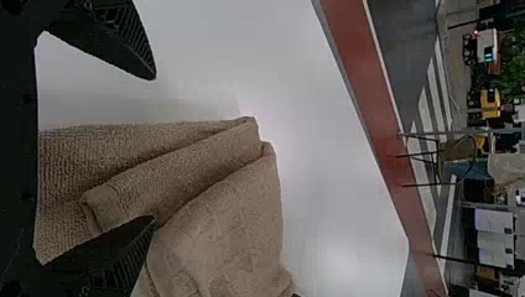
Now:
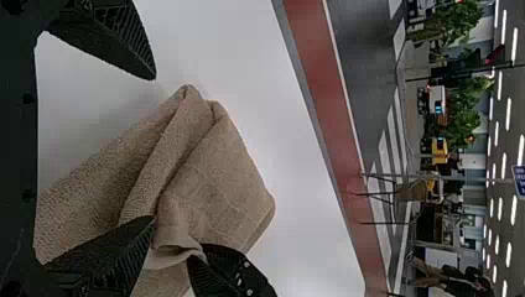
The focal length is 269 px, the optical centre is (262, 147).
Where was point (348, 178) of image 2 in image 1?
[386, 140]
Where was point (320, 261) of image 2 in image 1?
[358, 220]
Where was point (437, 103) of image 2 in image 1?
[487, 50]
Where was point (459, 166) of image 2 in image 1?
[515, 119]
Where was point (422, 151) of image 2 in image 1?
[470, 106]
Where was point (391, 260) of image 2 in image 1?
[437, 221]
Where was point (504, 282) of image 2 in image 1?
out of view
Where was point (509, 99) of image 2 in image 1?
out of view
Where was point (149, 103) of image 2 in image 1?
hidden
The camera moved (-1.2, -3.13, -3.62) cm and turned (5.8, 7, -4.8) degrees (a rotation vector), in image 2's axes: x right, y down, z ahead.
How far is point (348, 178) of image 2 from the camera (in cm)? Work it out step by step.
Match in image 1: (386, 140)
Lens distortion: small
Corrected for the turn = (386, 140) rotated by (-5.8, -7, 4.8) degrees = (348, 176)
Shift in y = 176 - 178 = -2 px, too small to triangulate
Depth by eye: about 317.6 cm
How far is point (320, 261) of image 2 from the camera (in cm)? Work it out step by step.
Match in image 1: (358, 220)
Lens distortion: small
Corrected for the turn = (358, 220) rotated by (-5.8, -7, 4.8) degrees = (317, 254)
Shift in y = 254 - 261 = -7 px, too small to triangulate
Depth by eye: about 56.2 cm
